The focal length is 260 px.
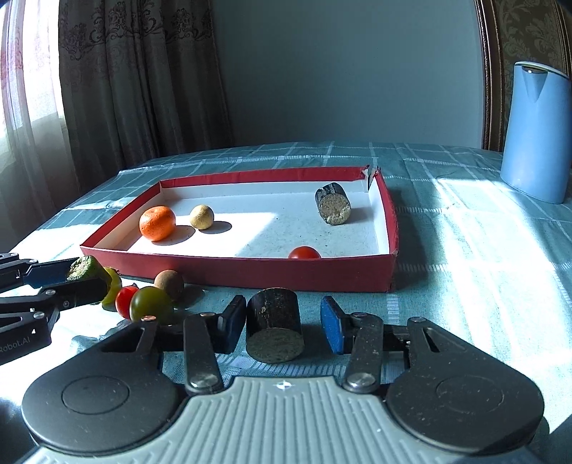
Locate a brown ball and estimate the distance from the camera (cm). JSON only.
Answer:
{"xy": [169, 284], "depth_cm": 19.7}

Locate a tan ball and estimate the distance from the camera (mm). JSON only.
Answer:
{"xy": [201, 216], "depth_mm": 285}

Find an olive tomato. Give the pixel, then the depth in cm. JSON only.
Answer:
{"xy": [150, 309], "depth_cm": 16.5}

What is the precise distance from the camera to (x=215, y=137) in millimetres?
1306

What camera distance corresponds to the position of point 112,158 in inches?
33.57

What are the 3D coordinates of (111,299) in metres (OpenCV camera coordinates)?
(-0.151, 0.054, 0.196)

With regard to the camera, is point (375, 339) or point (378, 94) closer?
point (375, 339)

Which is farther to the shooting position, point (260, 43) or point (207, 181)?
point (260, 43)

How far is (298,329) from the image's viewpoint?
0.398 ft

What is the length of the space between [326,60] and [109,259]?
3.637 feet

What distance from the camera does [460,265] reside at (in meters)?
0.19

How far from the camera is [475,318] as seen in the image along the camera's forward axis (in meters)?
0.14

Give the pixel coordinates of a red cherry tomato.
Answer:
[304, 252]

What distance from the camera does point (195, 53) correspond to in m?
1.04

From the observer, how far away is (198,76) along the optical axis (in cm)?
108.5

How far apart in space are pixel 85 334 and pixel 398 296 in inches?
10.06

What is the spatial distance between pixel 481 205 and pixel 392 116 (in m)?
0.82

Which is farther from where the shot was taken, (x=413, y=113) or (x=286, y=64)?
(x=286, y=64)

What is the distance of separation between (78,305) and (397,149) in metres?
0.59

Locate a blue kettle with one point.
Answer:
(534,130)

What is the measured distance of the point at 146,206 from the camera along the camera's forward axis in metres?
0.35

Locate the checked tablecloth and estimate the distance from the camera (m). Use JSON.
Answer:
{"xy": [464, 250], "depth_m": 0.209}

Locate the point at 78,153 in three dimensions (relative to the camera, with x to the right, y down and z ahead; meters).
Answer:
(-0.724, -0.301, 0.705)
